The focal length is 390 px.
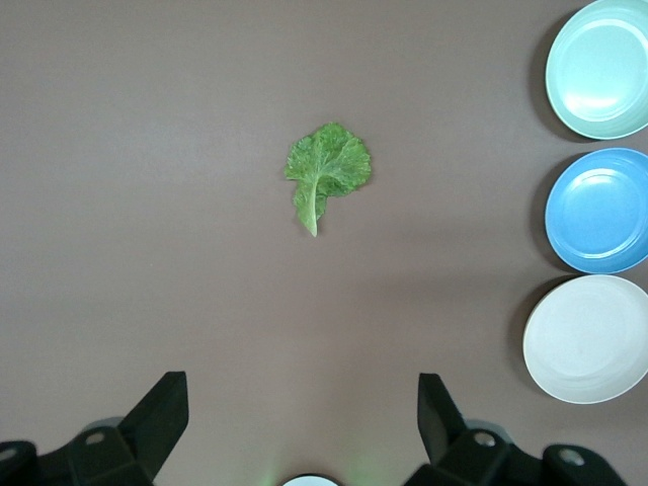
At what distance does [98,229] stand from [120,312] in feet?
0.47

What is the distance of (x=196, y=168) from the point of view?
615mm

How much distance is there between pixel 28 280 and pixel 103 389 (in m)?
0.22

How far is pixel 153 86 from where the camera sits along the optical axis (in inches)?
23.40

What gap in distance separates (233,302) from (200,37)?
16.23 inches

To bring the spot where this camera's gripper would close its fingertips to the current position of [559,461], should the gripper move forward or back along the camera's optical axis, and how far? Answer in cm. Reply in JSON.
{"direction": "back", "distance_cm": 6.8}

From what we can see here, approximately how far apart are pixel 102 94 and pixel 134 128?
6.7cm

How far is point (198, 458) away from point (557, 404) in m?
0.64

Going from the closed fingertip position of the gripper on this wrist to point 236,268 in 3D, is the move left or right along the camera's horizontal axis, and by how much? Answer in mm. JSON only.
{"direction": "left", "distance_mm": 138}

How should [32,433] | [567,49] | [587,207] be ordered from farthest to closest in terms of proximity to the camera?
[32,433]
[587,207]
[567,49]

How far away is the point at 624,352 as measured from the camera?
0.66m

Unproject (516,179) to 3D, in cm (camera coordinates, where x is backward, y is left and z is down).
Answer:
(-62.2, -30.2, -10.8)

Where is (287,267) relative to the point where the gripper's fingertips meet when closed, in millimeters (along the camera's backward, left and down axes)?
(-479, 55, -29)

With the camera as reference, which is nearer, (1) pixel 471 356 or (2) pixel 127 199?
(2) pixel 127 199

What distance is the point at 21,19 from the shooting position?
0.58 m

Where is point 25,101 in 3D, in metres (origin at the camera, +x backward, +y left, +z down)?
(-0.597, 0.462, -0.223)

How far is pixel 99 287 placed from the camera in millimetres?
646

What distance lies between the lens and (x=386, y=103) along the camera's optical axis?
60.1cm

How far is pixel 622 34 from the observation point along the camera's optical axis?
57.4 cm

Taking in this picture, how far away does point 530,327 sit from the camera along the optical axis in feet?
2.12

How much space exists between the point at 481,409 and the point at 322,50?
653 mm

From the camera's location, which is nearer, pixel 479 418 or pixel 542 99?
pixel 542 99

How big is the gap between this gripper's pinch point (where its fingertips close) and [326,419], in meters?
0.58

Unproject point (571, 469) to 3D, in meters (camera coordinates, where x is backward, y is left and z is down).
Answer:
(-0.092, -0.058, 0.053)

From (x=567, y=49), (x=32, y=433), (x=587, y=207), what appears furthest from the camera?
(x=32, y=433)

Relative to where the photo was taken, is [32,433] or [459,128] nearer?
[459,128]

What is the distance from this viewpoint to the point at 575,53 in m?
0.58
